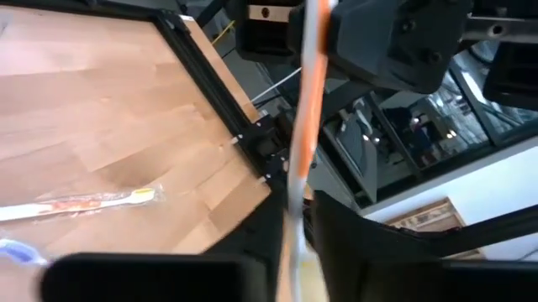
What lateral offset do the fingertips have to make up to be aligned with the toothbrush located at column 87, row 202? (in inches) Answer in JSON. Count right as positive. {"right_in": -9}
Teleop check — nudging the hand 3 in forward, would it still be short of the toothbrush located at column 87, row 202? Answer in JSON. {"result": true}
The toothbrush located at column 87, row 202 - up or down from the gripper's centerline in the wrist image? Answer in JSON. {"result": "down"}
